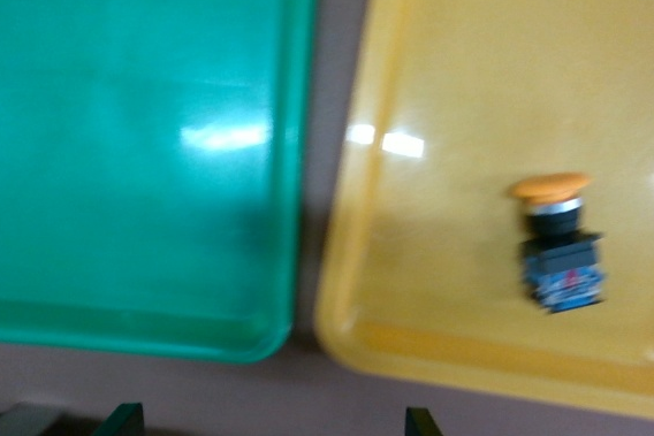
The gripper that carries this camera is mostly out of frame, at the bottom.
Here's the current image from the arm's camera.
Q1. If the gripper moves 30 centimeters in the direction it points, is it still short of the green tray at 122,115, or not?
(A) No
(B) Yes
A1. (A)

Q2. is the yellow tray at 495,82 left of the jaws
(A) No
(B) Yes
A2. (A)

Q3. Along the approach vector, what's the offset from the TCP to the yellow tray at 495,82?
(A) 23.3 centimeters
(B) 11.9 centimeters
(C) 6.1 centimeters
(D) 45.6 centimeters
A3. (B)

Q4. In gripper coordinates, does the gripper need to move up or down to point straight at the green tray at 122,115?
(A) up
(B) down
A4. (A)

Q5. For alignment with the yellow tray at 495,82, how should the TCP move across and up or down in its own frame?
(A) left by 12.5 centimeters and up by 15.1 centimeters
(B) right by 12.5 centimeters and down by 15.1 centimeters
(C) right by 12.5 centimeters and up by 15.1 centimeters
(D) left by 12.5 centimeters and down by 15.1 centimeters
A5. (C)

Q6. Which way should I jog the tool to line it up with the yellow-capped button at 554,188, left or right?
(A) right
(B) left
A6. (A)

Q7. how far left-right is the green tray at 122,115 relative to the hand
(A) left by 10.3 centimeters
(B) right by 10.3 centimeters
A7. (A)

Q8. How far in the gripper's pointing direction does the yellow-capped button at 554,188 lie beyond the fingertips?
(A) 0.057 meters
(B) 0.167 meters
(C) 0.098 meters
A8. (C)

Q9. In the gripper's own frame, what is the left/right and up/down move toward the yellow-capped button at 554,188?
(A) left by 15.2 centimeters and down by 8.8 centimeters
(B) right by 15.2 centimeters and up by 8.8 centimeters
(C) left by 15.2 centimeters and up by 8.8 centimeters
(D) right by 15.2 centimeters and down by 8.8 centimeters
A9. (B)

